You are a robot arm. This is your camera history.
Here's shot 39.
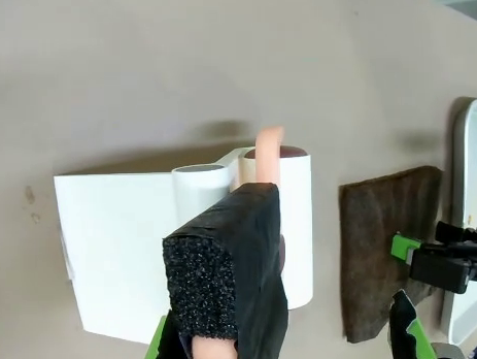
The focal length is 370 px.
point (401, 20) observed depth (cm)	35.4
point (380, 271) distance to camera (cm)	35.9
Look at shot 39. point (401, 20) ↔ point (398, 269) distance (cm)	27.4
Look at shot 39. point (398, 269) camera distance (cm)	37.6
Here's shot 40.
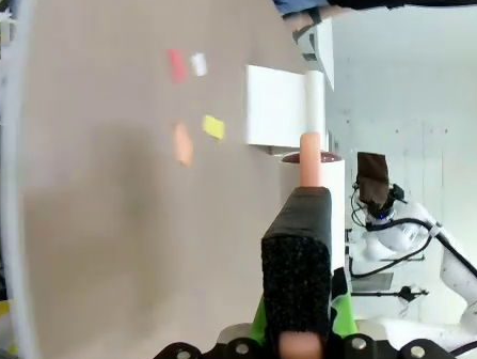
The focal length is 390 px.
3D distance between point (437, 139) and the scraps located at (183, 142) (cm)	390.9
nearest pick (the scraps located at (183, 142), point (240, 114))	scraps located at (183, 142)
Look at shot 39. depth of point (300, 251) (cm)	23.5
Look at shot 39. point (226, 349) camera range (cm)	10.5
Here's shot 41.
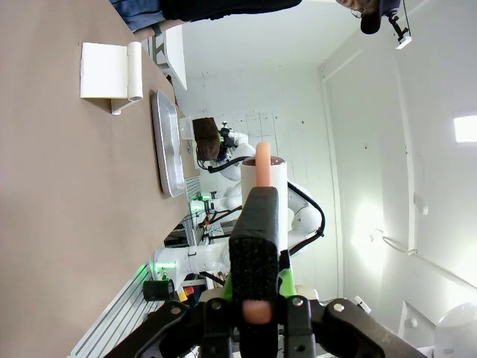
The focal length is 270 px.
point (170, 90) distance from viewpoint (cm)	115.6
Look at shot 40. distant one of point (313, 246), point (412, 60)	point (412, 60)
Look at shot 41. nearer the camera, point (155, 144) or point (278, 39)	point (155, 144)
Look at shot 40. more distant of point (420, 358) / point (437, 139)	point (437, 139)
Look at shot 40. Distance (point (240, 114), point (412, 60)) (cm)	388.1
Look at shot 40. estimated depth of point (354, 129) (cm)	400.4
